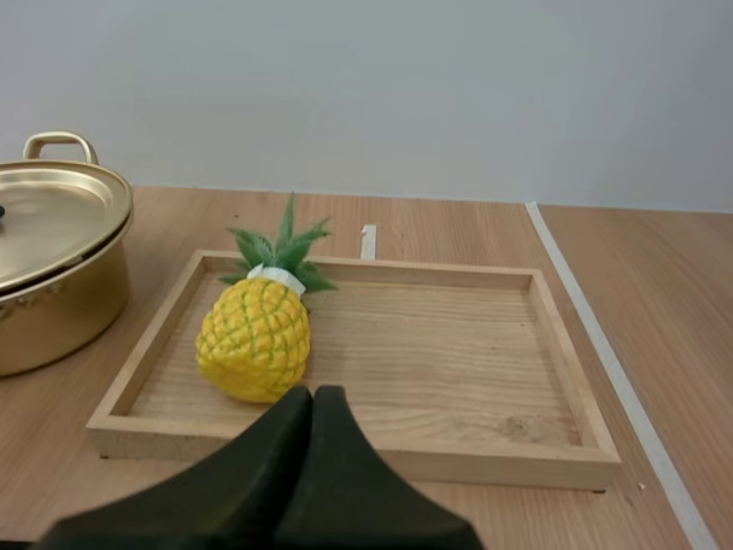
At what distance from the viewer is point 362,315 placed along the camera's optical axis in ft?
1.062

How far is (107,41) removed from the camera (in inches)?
16.20

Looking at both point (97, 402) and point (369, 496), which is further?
point (97, 402)

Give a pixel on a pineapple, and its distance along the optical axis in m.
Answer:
[253,339], 0.228 m

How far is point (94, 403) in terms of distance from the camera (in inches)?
10.52

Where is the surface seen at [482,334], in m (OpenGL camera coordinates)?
(0.078, -0.040, -0.312)

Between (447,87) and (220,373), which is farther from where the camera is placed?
(447,87)

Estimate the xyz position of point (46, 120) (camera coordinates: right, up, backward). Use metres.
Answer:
(-0.315, 0.152, -0.457)

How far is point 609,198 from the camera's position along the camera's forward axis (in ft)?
1.568

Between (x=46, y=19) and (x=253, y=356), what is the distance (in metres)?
0.385

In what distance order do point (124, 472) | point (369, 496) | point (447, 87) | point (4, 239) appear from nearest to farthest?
point (369, 496), point (124, 472), point (4, 239), point (447, 87)

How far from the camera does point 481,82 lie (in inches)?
16.46

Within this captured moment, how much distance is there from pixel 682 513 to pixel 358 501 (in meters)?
0.243

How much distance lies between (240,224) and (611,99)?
35.8 cm

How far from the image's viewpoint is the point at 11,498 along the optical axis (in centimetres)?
22.2

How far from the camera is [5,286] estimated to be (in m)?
0.237

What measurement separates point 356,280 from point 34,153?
26.7 cm

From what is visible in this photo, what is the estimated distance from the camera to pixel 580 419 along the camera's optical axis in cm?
25.0
